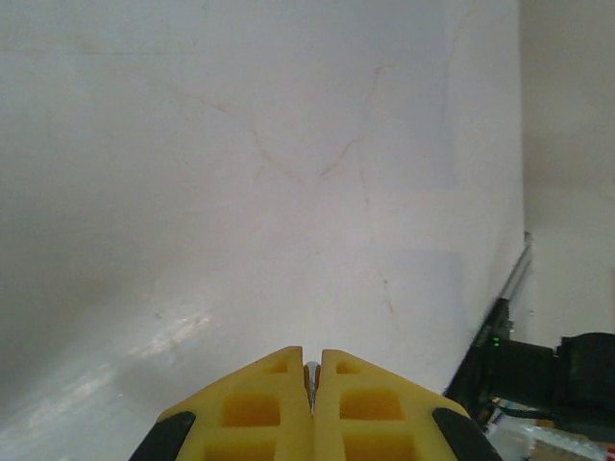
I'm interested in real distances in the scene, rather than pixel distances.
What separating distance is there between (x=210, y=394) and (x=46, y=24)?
0.097m

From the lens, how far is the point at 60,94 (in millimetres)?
96

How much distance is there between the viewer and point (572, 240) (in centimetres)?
60.3

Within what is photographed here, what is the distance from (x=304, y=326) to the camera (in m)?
0.175

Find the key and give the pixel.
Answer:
(310, 376)

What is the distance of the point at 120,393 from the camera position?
0.110 metres

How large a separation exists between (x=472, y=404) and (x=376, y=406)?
1.209ft

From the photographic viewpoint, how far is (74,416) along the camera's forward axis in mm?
101

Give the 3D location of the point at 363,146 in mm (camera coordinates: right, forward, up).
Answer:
(31, 209, 46)

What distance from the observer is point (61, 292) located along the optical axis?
98mm

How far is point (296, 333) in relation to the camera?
6.73 inches

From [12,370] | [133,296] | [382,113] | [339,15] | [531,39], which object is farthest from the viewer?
[531,39]

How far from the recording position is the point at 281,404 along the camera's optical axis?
0.069 meters

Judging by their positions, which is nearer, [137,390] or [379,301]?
[137,390]

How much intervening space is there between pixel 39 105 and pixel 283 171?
0.089 metres

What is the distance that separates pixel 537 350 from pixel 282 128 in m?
0.363

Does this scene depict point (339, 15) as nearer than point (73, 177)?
No

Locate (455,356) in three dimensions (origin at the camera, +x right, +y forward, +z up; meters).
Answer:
(0.136, 0.345, -0.117)
